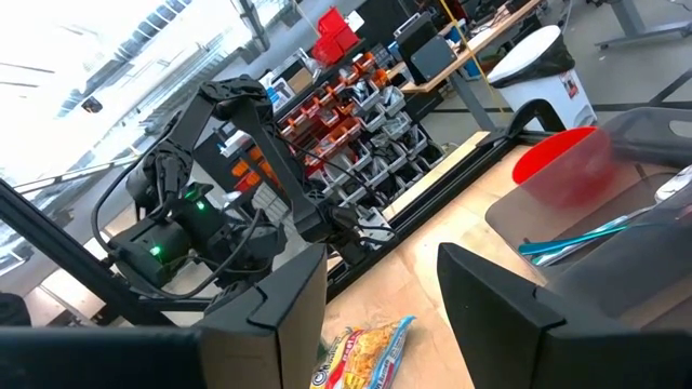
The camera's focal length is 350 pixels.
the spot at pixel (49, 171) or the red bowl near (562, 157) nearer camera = the red bowl near (562, 157)
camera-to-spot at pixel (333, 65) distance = 2.14 m
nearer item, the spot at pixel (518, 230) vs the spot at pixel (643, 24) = the spot at pixel (518, 230)
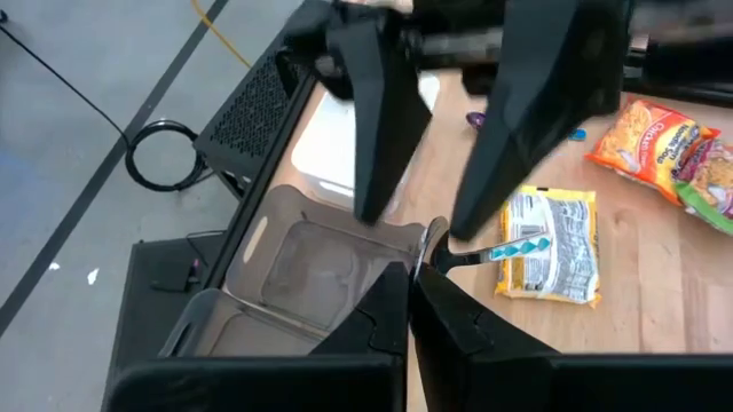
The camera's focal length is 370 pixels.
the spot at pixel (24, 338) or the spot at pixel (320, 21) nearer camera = the spot at pixel (320, 21)
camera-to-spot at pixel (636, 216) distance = 0.47 m
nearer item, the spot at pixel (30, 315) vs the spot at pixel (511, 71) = the spot at pixel (511, 71)
